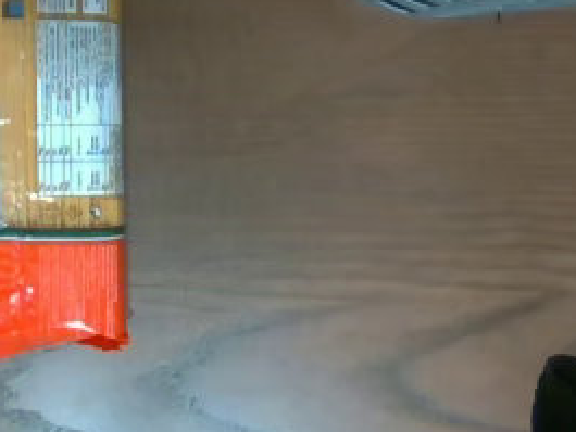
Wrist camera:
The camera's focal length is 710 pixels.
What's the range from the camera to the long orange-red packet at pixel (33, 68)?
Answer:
29.8 cm or so.
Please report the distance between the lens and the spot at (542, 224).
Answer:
39.6 cm or so.
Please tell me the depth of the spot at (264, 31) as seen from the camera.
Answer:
Looks like 35.6 cm.
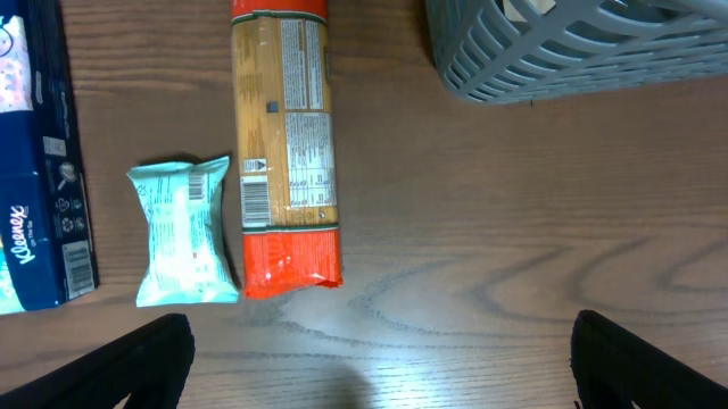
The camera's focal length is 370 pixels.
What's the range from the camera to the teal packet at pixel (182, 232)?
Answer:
30.6 cm or so.
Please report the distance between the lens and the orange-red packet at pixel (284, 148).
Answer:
31.0 cm or so.
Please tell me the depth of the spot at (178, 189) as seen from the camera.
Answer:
Looks like 30.6 cm.
